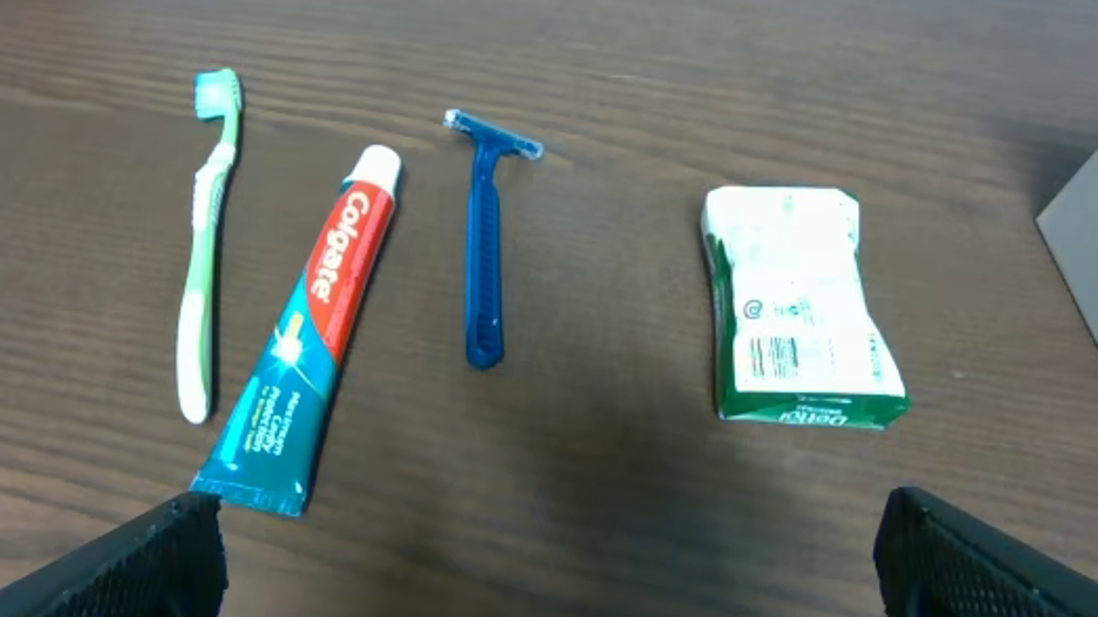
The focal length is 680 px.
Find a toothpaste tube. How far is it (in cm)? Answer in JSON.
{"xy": [255, 473], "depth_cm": 20.3}
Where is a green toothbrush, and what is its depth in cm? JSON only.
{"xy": [219, 97], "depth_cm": 31.2}
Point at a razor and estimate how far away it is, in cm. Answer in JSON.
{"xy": [498, 141], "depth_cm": 29.6}
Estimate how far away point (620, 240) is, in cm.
27.5
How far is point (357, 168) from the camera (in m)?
0.272
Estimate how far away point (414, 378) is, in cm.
23.4
